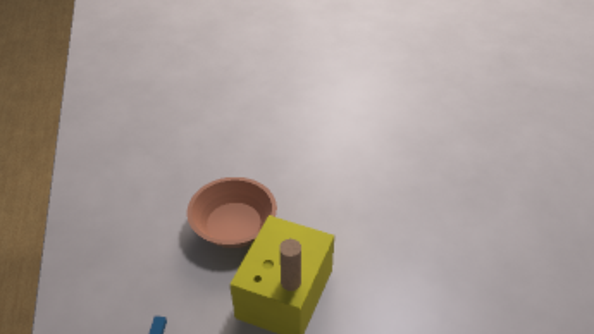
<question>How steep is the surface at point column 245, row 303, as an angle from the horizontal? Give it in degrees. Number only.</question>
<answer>90</answer>
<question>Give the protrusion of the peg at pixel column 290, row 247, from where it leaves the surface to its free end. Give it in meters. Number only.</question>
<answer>0.05</answer>
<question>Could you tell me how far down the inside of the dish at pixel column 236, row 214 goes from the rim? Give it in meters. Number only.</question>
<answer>0.02</answer>
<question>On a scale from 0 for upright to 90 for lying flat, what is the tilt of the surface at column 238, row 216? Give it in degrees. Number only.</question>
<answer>90</answer>
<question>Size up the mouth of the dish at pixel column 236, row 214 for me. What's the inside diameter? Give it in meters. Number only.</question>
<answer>0.08</answer>
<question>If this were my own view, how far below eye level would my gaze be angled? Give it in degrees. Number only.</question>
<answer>45</answer>
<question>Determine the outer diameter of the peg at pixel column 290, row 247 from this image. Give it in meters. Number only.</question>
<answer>0.02</answer>
